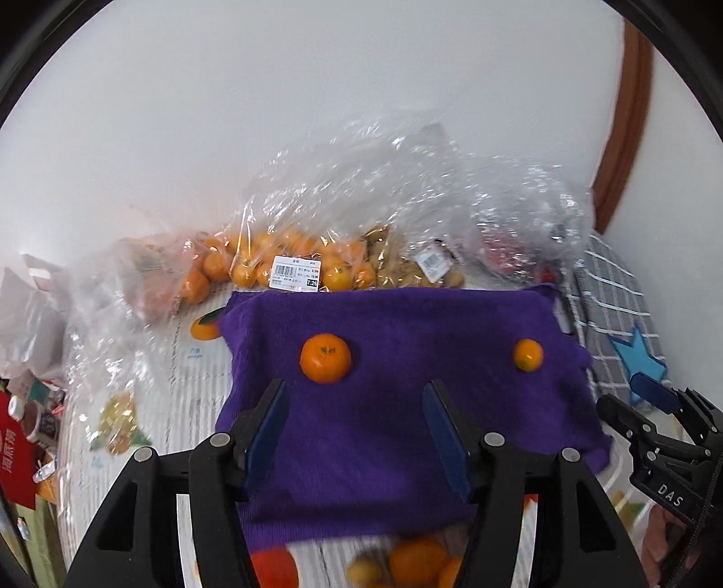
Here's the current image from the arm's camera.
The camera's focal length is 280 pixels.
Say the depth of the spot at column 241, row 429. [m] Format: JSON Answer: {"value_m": 0.078}
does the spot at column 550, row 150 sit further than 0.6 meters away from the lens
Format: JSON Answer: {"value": false}
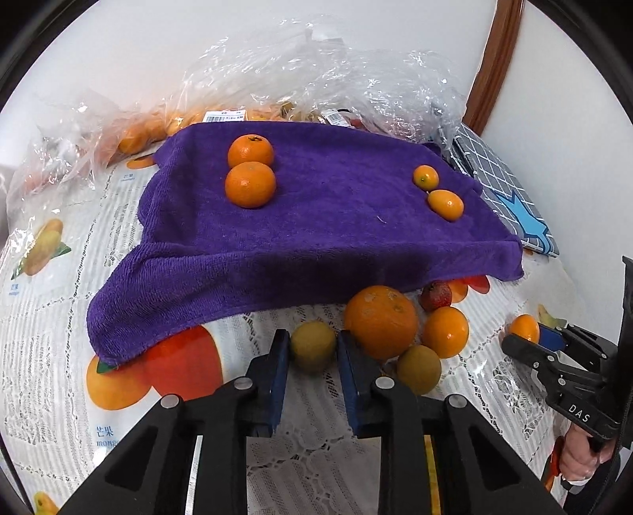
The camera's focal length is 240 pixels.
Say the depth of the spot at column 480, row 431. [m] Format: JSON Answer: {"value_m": 0.049}
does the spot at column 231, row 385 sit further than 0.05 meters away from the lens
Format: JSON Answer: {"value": true}
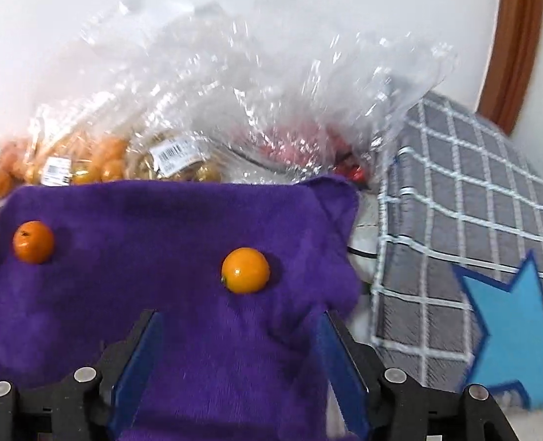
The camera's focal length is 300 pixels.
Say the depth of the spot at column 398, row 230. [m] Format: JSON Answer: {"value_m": 0.225}
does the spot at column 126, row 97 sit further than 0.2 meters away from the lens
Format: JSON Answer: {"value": true}
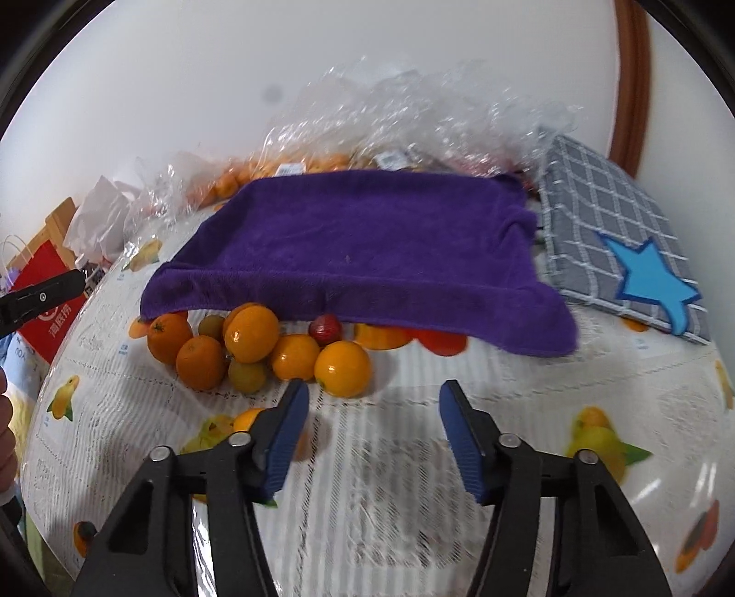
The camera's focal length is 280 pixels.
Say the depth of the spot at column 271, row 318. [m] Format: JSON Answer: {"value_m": 0.162}
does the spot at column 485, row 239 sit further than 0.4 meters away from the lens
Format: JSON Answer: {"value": false}
